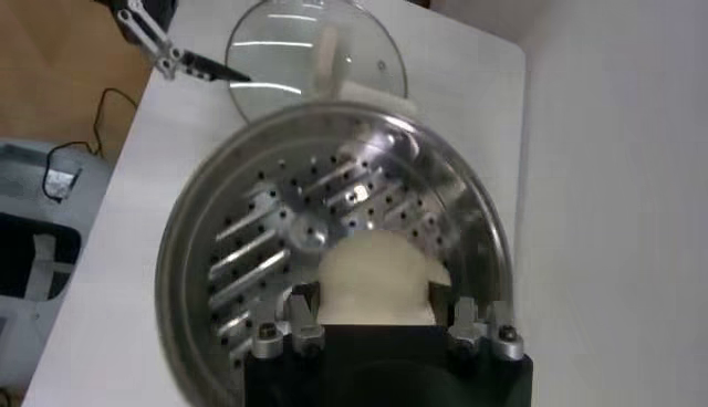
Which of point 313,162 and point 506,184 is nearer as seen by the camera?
point 313,162

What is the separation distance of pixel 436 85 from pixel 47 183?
3.311 ft

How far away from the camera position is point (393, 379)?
127 mm

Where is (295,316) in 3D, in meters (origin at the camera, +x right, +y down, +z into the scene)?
(-0.028, 0.050, 0.161)

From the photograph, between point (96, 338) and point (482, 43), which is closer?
point (96, 338)

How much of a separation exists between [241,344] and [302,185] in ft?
0.53

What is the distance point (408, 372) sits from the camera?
0.13 metres

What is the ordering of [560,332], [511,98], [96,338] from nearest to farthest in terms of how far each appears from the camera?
1. [96,338]
2. [560,332]
3. [511,98]

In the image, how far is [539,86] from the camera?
655 mm

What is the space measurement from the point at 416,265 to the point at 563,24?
0.62 meters

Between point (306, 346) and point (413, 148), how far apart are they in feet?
0.84

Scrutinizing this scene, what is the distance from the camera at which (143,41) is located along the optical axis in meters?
0.31

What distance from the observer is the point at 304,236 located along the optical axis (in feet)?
1.18

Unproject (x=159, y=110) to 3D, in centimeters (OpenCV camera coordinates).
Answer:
(-27.5, -13.2, 49.9)

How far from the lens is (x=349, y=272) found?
0.742ft

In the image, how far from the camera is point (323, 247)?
36.2 cm

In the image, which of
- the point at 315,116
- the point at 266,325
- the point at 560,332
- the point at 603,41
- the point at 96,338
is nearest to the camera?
the point at 266,325

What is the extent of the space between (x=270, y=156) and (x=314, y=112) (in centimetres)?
7.6

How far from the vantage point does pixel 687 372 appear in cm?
32.6

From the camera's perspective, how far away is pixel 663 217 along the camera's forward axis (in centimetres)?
38.1

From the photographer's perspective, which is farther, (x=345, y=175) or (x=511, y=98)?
(x=511, y=98)

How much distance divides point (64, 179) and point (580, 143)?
116.6cm

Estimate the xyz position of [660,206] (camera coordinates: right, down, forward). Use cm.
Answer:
(32.6, 0.1, 38.7)
